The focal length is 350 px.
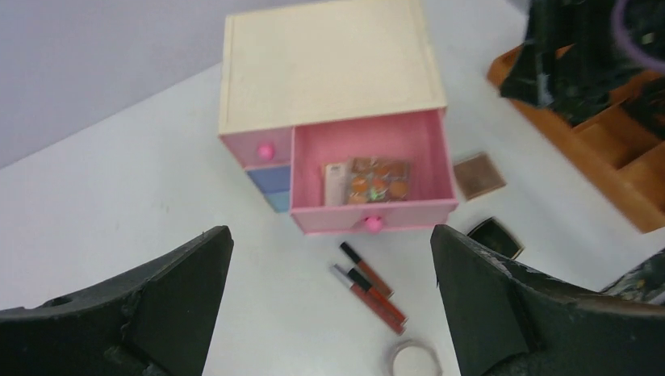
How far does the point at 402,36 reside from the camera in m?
0.377

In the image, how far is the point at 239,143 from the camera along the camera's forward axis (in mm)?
367

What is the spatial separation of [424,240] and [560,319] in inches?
18.63

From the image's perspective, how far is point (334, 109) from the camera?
0.348 meters

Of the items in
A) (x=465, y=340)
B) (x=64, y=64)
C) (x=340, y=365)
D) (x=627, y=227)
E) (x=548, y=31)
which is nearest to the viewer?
(x=465, y=340)

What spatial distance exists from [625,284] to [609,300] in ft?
1.779

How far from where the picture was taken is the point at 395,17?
38.9 centimetres

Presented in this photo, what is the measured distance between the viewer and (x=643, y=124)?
1.660 feet

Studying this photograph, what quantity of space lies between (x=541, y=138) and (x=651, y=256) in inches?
8.87

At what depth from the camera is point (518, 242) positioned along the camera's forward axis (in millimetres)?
491

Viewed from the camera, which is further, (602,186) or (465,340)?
(602,186)

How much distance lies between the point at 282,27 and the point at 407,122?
0.182 metres

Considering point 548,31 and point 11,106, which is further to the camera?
point 11,106

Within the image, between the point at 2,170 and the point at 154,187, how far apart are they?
315 mm

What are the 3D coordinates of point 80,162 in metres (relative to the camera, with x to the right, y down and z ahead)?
(-0.468, -0.047, 0.646)

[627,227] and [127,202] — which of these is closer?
[627,227]

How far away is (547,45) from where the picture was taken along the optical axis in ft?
0.976

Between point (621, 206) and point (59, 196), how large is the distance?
91.9 cm

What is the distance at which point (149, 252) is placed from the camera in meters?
0.561

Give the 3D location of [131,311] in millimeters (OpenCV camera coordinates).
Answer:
(-44, 27, 75)

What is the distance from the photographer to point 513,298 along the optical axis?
81mm

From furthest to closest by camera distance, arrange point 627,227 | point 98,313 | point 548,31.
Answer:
point 627,227 → point 548,31 → point 98,313

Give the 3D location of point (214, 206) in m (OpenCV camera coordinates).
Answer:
(-0.197, 0.030, 0.582)
